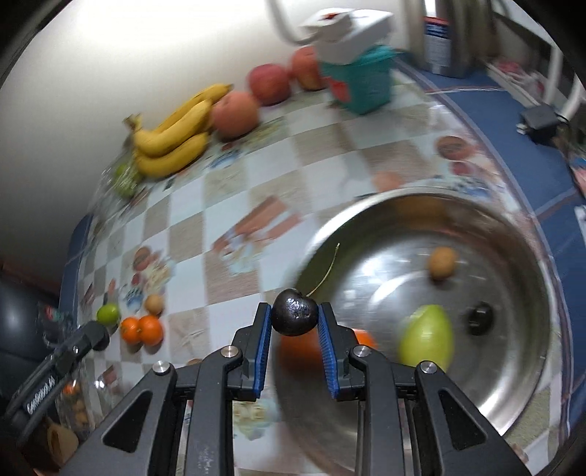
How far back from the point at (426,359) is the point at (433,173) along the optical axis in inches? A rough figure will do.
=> 3 inches
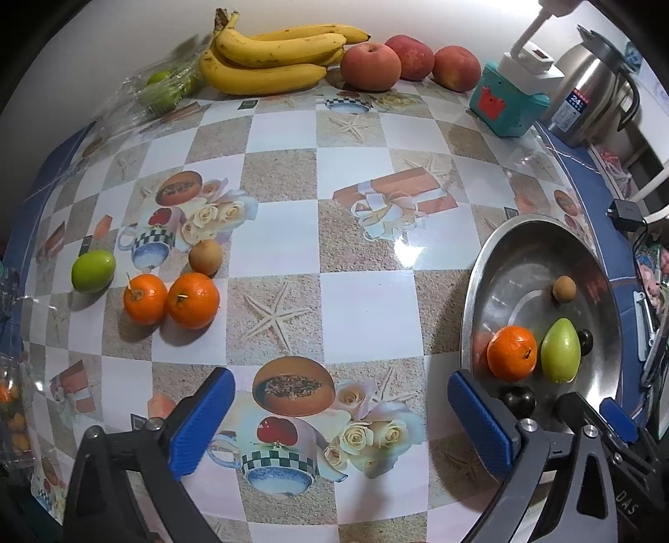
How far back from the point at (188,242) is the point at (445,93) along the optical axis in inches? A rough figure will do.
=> 3 inches
